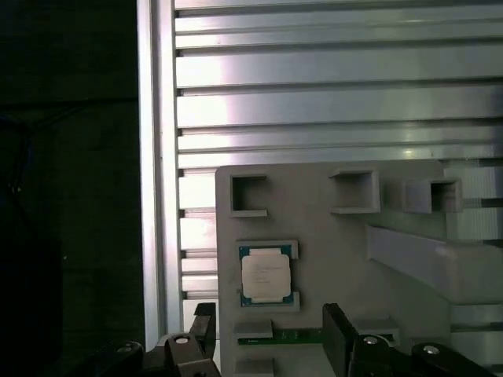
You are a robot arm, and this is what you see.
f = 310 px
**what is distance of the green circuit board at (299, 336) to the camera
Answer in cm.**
Its depth is about 28.0cm.

